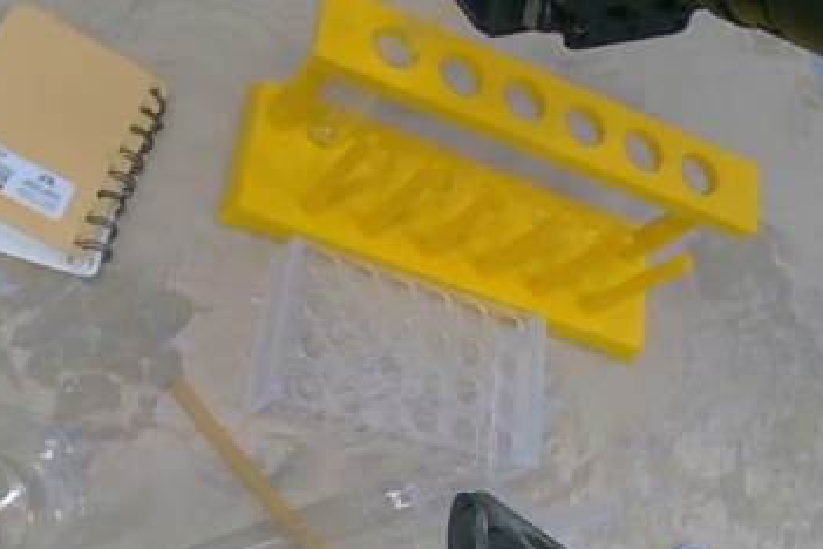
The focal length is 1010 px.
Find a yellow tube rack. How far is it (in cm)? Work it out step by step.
Location: (343, 184)
Edge pixels: (249, 93), (673, 238)
Size in the image = √((673 − 249)² + (238 − 93)²) = 448 px
Physical size ≈ 21.8 cm
Depth = focal length × physical size ÷ size in the image = 1010 × 21.8 ÷ 448 = 49.1 cm
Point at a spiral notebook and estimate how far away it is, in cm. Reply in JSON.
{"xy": [33, 160], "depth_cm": 43.5}
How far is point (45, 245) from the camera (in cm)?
42.5
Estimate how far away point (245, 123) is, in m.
0.490
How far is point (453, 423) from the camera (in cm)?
46.7
